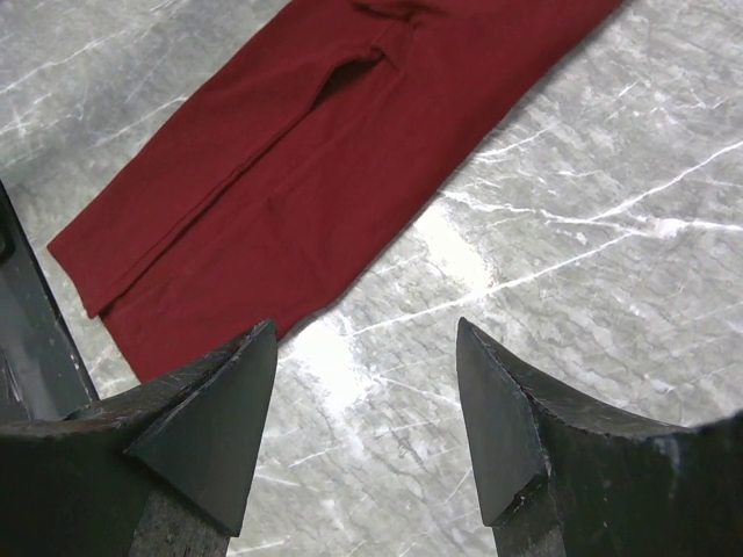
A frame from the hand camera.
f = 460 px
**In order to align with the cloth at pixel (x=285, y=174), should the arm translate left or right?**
Left.

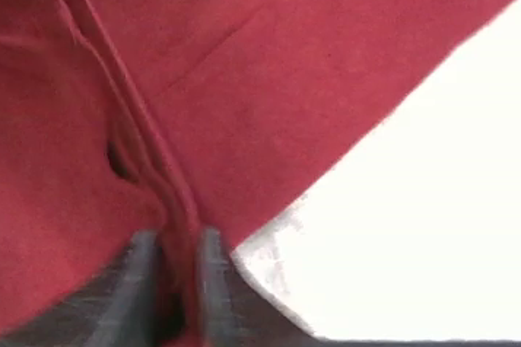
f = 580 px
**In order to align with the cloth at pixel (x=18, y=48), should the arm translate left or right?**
Left.

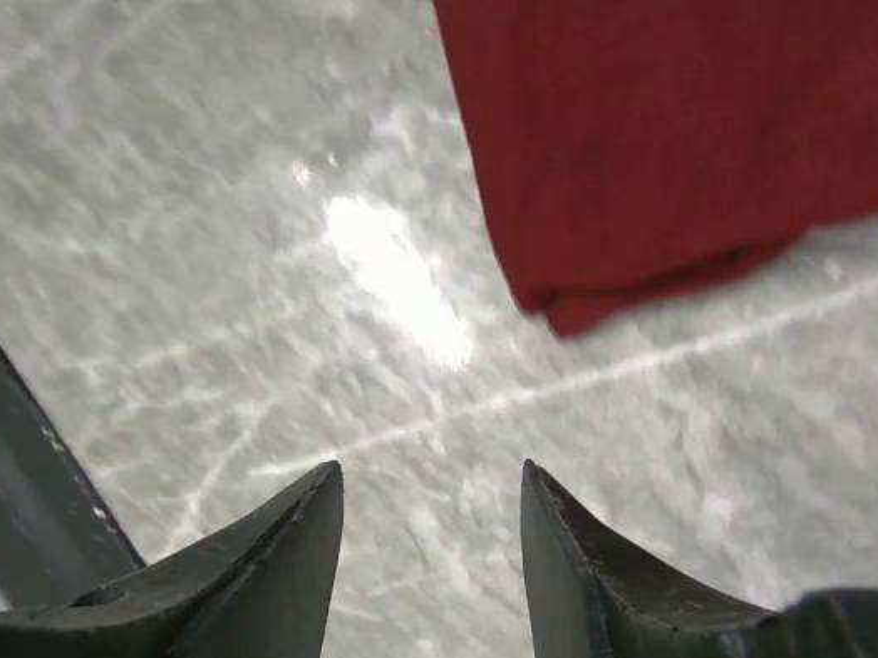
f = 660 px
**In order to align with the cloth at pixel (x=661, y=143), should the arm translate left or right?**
Right.

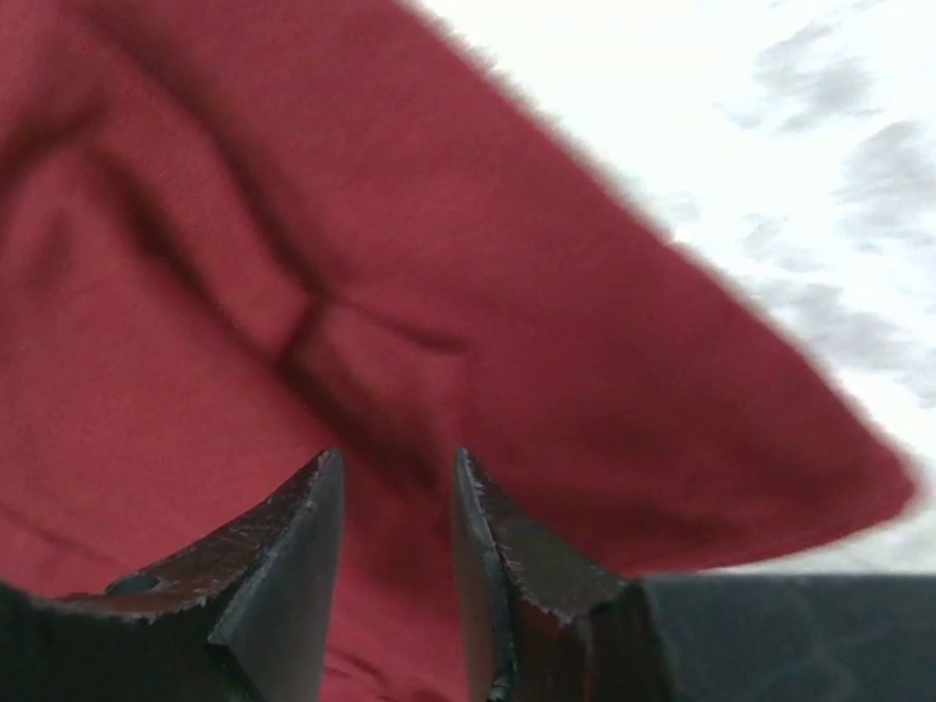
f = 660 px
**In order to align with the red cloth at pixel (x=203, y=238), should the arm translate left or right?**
Left.

